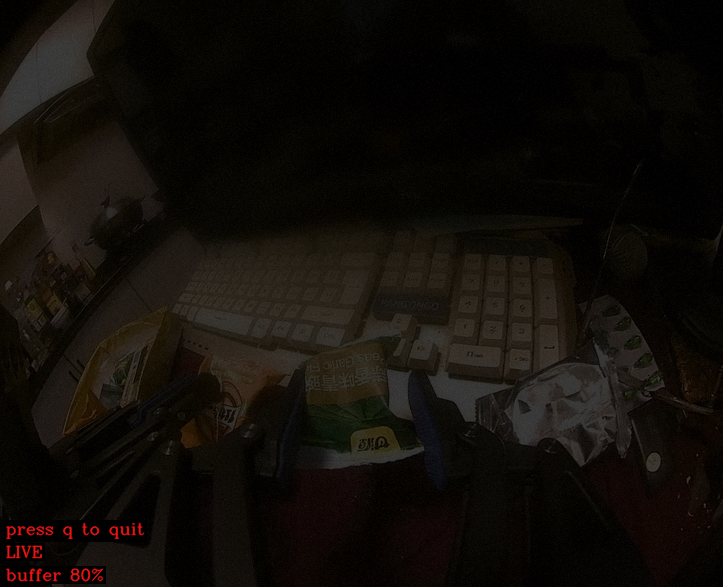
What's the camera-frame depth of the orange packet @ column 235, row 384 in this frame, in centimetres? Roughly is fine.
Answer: The orange packet @ column 235, row 384 appears at a camera distance of 15 cm.
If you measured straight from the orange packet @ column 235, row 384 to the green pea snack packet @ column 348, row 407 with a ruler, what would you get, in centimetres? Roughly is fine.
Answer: Measured in 3D, the distance from the orange packet @ column 235, row 384 to the green pea snack packet @ column 348, row 407 is 9 cm.
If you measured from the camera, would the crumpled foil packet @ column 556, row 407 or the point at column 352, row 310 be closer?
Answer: Of the crumpled foil packet @ column 556, row 407 and the point at column 352, row 310, the lower depth value goes to the crumpled foil packet @ column 556, row 407.
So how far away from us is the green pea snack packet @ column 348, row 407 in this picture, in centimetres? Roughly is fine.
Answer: The green pea snack packet @ column 348, row 407 lies at roughly 10 cm from the camera.
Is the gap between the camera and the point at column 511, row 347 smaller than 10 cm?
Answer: no
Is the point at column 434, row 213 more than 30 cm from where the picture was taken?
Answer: no
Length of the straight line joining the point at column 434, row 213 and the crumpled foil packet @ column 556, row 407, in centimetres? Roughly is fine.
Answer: The crumpled foil packet @ column 556, row 407 lies at a distance from the point at column 434, row 213 of about 19 cm.
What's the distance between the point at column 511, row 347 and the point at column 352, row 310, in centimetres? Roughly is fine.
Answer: The straight-line distance between the point at column 511, row 347 and the point at column 352, row 310 is 12 cm.
